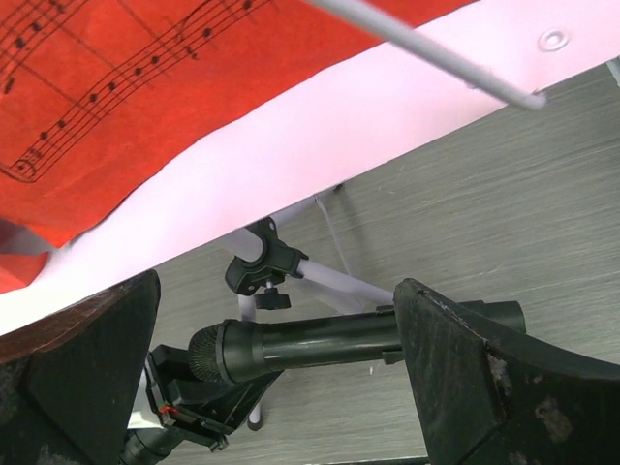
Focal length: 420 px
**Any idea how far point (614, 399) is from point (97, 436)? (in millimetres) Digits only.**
103

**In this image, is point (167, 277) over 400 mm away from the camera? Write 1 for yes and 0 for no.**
1

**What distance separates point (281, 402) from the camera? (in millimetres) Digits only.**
538

